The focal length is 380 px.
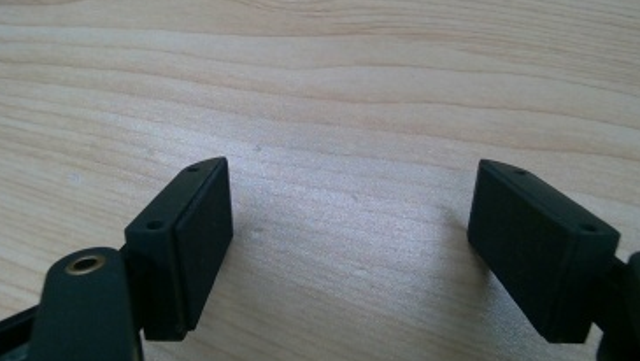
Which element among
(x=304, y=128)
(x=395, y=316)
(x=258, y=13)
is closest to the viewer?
(x=395, y=316)

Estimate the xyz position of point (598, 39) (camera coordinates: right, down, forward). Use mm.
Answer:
(107, -54, 144)

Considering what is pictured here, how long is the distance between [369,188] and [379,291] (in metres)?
0.03

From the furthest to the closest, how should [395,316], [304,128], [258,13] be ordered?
1. [258,13]
2. [304,128]
3. [395,316]

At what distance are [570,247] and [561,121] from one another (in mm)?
81

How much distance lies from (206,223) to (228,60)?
7.9cm

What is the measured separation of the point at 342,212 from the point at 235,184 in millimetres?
33

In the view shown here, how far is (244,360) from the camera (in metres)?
0.10

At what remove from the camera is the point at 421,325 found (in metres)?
0.10

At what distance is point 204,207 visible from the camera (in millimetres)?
76

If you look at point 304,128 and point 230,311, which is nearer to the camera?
point 230,311

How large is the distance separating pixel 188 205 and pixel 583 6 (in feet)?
0.57

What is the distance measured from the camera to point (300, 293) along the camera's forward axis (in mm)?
102

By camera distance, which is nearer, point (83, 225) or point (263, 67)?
point (83, 225)

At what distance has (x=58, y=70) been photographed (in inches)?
5.19

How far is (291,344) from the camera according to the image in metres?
0.10

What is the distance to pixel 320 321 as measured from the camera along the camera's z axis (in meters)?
0.10

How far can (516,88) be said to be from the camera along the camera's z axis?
0.13 meters

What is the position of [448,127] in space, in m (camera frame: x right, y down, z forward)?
(0.042, -0.018, 0.125)

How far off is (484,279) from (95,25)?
16.0 centimetres

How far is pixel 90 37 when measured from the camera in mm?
139

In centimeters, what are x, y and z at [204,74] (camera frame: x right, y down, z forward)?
(-4.0, -3.7, 13.2)

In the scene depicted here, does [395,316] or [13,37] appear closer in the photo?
[395,316]
